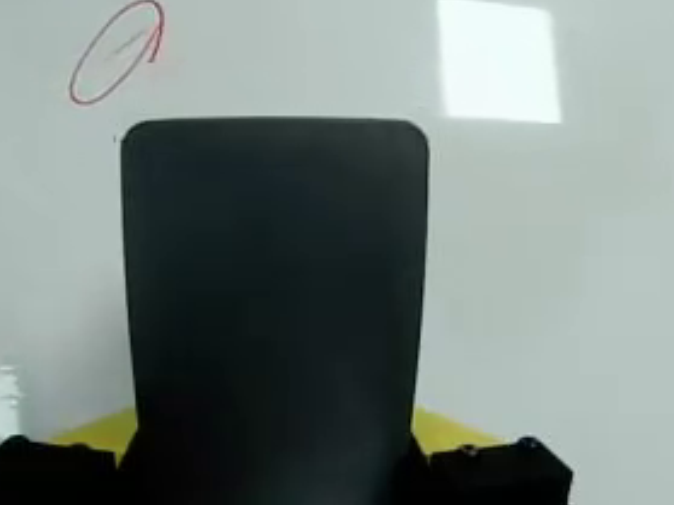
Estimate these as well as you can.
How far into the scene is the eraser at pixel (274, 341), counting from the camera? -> I'd say 3.3in.
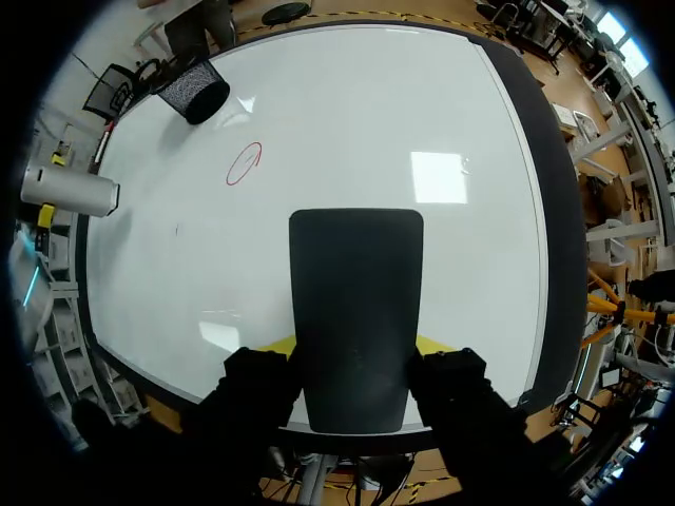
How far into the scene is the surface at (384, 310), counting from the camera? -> I'd say 3.2in.
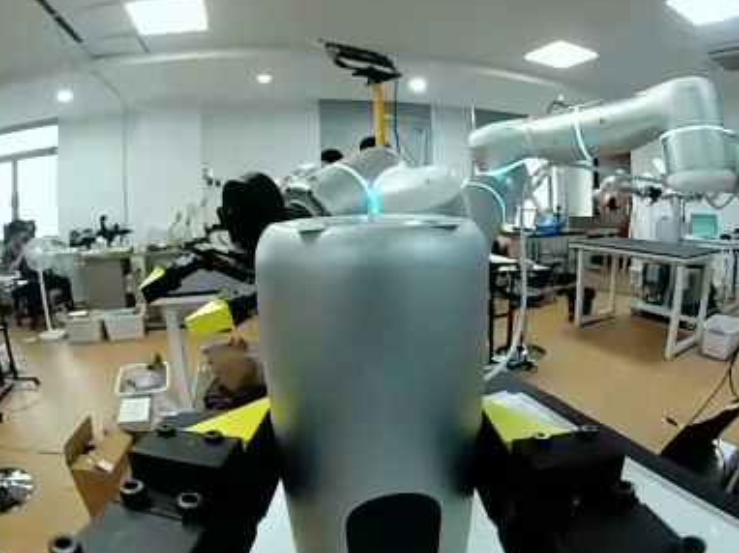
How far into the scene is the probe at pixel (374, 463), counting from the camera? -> I'd say 3.2in.
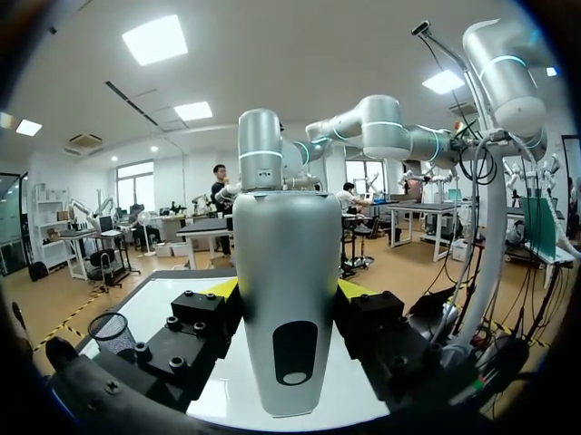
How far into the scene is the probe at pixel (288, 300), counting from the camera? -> I'd say 3.2in.
